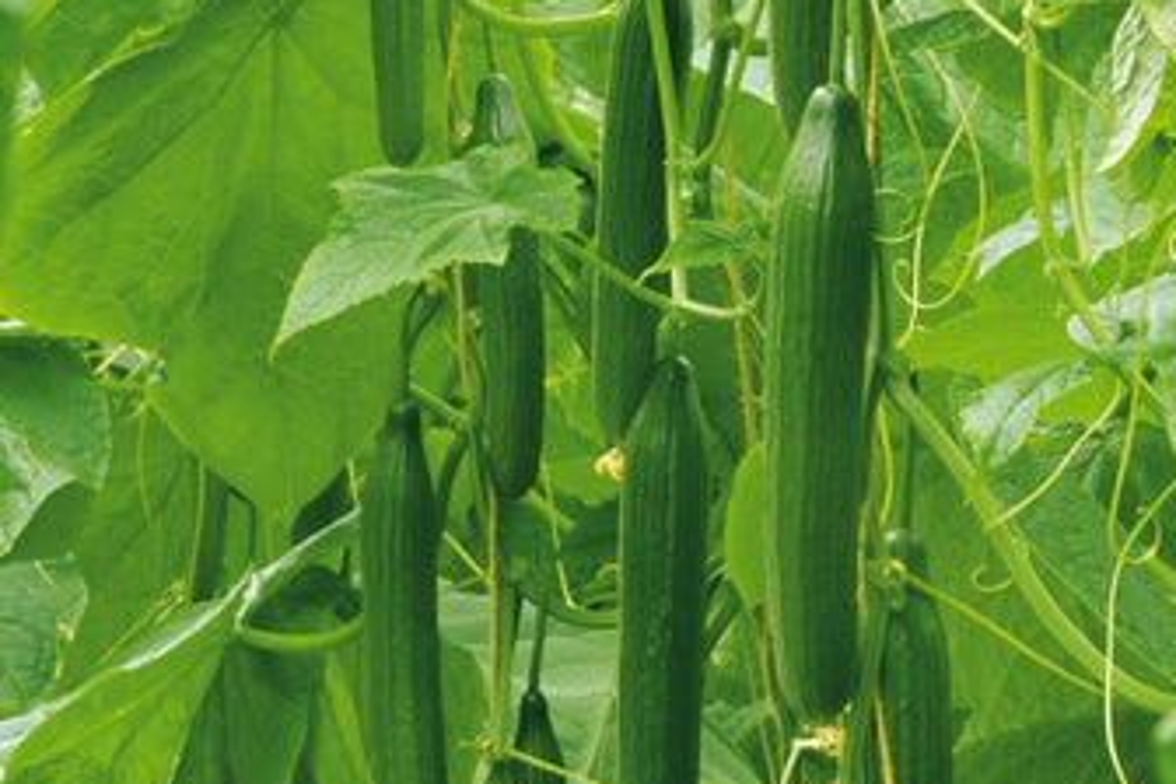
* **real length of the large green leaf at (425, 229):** 0.15 m.
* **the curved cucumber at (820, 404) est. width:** 0.04 m.
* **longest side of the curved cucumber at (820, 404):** 0.28 m.
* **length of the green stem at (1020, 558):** 0.20 m.
